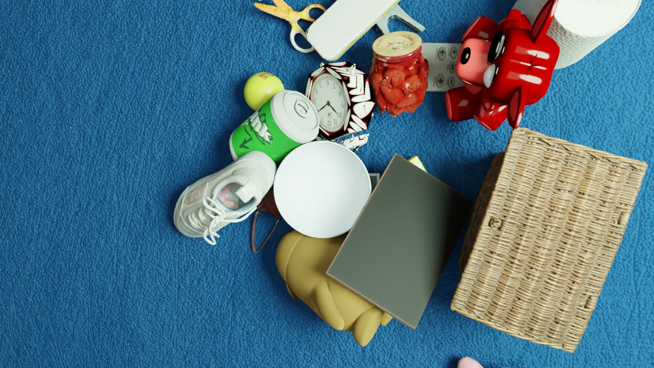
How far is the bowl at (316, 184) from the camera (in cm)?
72.3
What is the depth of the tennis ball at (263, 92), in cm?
75.9
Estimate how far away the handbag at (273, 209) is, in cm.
80.1
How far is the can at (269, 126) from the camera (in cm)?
73.0
